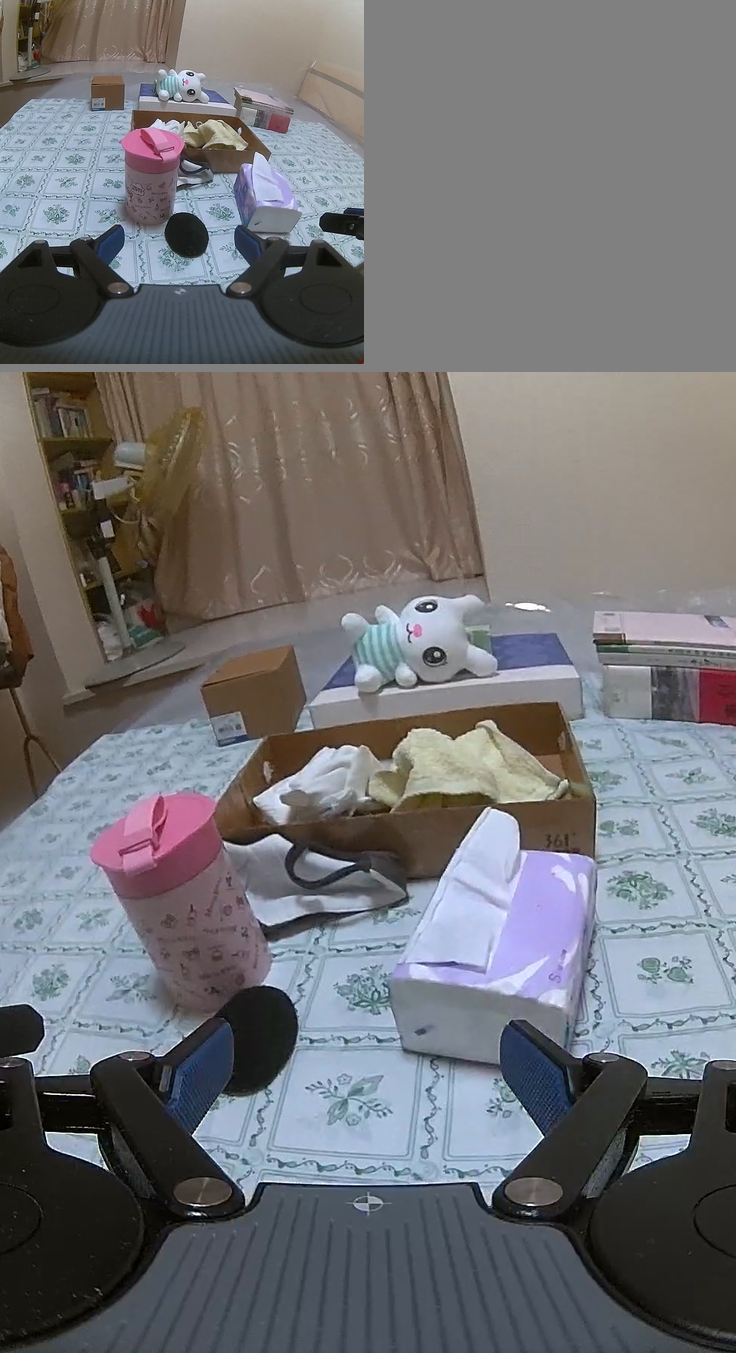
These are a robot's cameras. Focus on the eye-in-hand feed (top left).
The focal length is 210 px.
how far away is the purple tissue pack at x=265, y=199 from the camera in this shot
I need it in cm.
33.2

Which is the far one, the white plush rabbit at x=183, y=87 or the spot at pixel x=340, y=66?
spot at pixel x=340, y=66

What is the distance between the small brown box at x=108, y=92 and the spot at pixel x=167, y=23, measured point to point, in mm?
1617

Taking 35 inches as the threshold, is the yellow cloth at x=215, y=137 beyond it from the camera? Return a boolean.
false

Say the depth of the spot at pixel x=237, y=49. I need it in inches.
54.2

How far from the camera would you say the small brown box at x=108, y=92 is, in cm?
66.5

